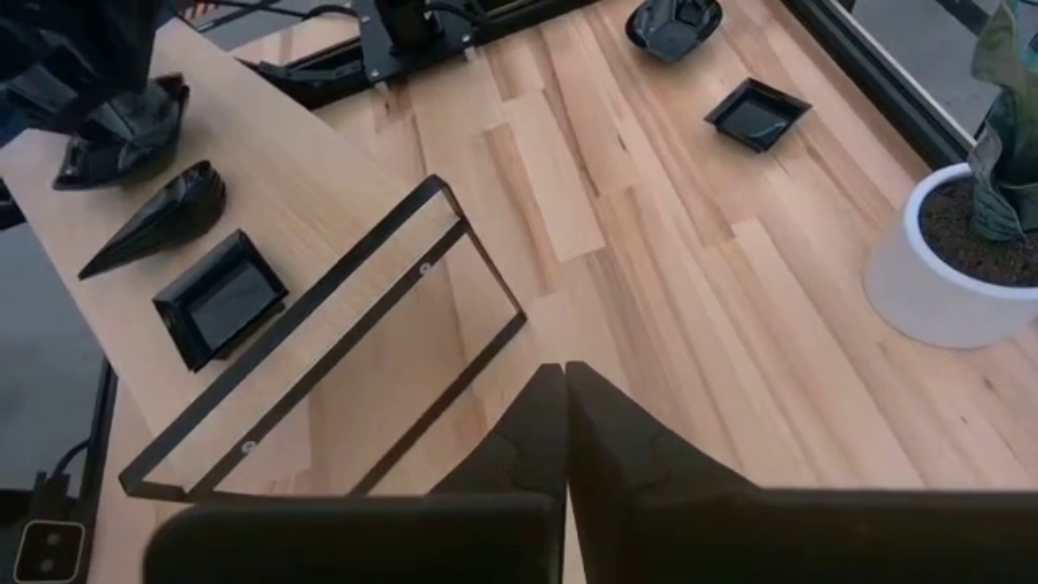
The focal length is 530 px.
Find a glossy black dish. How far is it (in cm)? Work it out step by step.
Pixel: (224, 297)
Opposite edges: (174, 340), (267, 264)
Apparent span = √((267 − 174)² + (340 − 264)²) = 120 px
Actual span ≈ 6.2 cm
Depth = focal length × actual span / apparent span = 530 × 6.2 / 120 = 27.4 cm
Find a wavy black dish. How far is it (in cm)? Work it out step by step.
Pixel: (102, 163)
Opposite edges: (67, 189), (187, 104)
Apparent span = √((187 − 67)² + (189 − 104)²) = 147 px
Actual span ≈ 9.7 cm
Depth = focal length × actual span / apparent span = 530 × 9.7 / 147 = 35.0 cm
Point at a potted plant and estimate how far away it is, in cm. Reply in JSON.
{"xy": [952, 260], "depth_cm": 29.7}
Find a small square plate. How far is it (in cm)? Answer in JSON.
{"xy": [754, 115], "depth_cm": 45.2}
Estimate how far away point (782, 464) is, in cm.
33.1
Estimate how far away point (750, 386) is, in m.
0.357
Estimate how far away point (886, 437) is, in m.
0.324
